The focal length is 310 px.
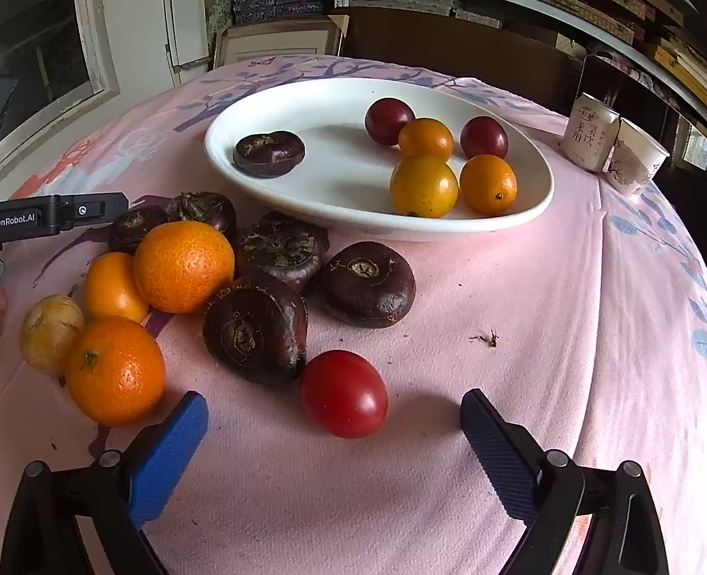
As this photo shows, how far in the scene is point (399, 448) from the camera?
0.335ft

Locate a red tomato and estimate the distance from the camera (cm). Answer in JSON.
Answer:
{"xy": [345, 393], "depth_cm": 9.3}

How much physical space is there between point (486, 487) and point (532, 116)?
0.499 meters

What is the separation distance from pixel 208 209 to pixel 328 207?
0.231ft

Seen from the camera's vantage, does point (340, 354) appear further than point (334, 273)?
No

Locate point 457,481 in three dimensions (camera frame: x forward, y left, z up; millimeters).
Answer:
(93, -39, -69)

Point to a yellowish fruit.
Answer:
(50, 333)

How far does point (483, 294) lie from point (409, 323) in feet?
0.149

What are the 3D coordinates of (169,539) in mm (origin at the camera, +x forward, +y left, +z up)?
(68, 64, -89)

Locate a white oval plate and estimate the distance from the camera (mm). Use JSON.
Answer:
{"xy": [531, 214], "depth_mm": 143}

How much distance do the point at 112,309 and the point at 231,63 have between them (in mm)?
1503

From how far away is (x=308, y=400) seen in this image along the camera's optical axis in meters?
0.095

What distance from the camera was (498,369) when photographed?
0.124 metres

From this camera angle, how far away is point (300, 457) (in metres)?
0.098

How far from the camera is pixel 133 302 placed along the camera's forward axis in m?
0.115

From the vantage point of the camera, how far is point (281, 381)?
0.351 feet

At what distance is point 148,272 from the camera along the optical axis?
4.08 inches

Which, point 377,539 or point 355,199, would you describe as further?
point 355,199

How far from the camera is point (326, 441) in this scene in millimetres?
103

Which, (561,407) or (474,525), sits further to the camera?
(561,407)
